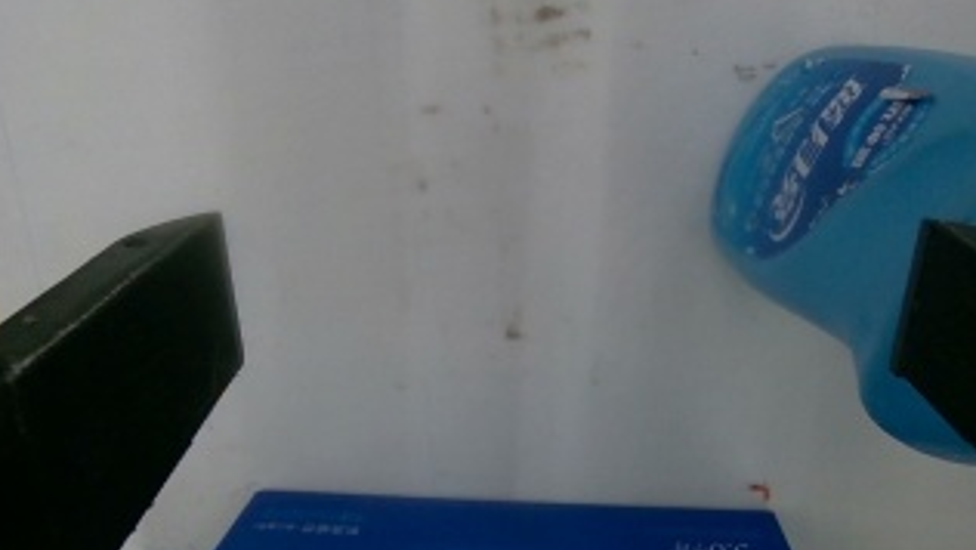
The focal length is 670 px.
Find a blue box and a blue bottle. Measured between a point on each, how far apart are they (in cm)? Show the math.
Blue box: pixel (307, 539), depth ≈ 29.0 cm
Blue bottle: pixel (891, 137), depth ≈ 15.5 cm
Gap in the image plane ≈ 23.6 cm
Depth gap = 29.0 - 15.5 = 13.5 cm
Distance = √(gap in the image plane² + depth gap²) = √(23.6² + 13.5²) = 27.2 cm
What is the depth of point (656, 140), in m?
0.271
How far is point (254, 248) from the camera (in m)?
0.296
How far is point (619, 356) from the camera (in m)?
0.294
